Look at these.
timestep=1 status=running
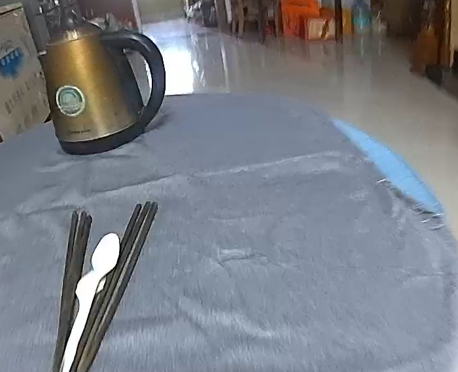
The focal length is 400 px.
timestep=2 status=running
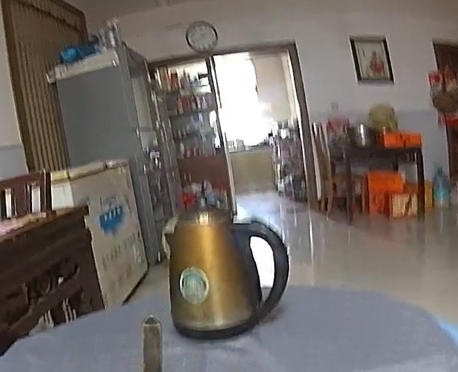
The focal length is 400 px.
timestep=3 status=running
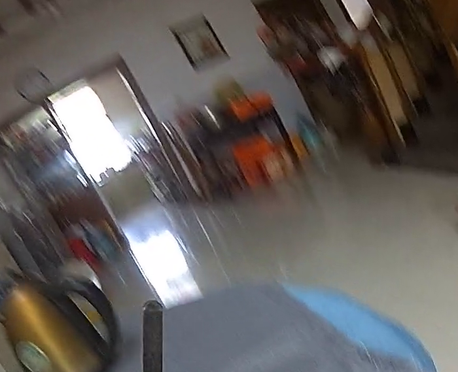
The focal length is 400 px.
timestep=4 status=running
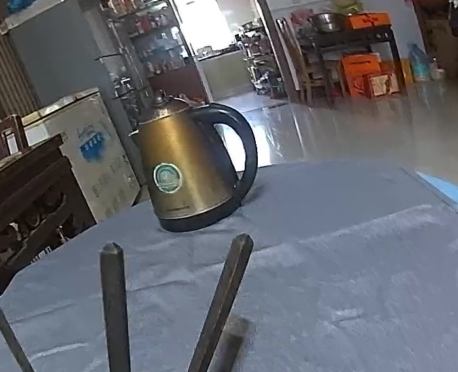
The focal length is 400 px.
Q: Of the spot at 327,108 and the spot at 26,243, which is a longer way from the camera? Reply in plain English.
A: The spot at 327,108 lies farther out.
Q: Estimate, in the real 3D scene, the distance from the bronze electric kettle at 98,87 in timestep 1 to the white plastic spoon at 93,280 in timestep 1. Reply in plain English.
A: I'd say 33.5 cm.
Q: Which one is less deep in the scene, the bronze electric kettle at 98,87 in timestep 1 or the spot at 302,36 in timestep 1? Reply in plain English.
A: Looks like the bronze electric kettle at 98,87 in timestep 1.
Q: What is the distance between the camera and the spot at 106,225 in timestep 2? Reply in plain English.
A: Somewhere near 221.6 cm.
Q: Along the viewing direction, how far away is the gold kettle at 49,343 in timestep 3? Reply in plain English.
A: Somewhere near 54.5 cm.
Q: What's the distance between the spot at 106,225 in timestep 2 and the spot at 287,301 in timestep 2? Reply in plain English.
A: ~167.7 cm
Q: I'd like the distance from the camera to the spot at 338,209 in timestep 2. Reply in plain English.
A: The depth is 447.5 cm.
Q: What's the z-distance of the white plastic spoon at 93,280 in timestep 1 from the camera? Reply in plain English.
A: It's roughly 38.2 cm from the lens.
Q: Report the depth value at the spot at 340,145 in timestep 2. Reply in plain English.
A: 416.6 cm or so.
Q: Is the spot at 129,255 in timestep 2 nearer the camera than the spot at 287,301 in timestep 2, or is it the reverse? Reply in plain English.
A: Closer: the spot at 287,301 in timestep 2
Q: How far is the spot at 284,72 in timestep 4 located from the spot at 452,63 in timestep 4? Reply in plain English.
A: It comes to 203.9 cm.
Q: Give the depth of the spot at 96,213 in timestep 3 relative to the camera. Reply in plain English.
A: Depth: 450.0 cm.
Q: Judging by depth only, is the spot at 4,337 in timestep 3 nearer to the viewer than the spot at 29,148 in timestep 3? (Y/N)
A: Y
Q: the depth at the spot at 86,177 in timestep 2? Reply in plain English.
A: Around 200.0 cm.
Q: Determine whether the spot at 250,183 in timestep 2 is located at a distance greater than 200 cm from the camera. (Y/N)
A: Y
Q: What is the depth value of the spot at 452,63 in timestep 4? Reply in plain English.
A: Somewhere near 406.2 cm.
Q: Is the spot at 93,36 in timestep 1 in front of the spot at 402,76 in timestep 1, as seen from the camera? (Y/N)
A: Y
